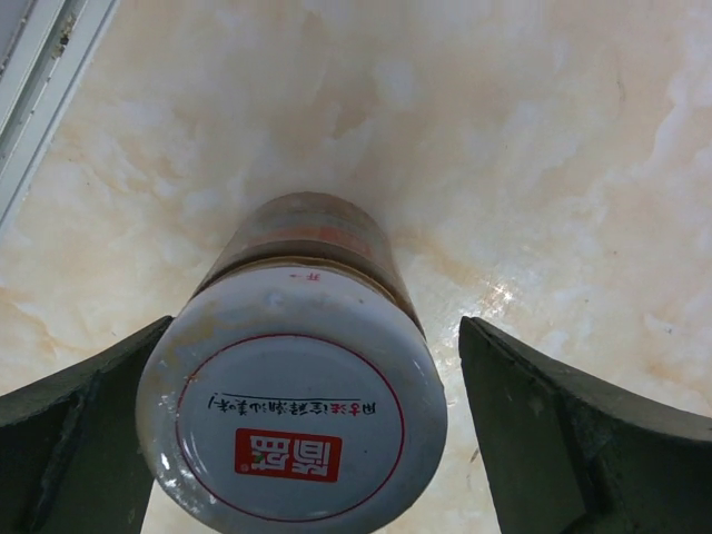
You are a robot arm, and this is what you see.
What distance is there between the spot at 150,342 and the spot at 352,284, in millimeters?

approx. 57 mm

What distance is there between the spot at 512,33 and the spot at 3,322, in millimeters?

approx. 218 mm

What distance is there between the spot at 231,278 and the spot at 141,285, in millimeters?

approx. 107 mm

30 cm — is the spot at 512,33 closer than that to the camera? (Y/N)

Y

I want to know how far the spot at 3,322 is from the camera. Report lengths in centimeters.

approx. 18.3 cm

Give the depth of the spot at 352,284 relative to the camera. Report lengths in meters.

approx. 0.091 m

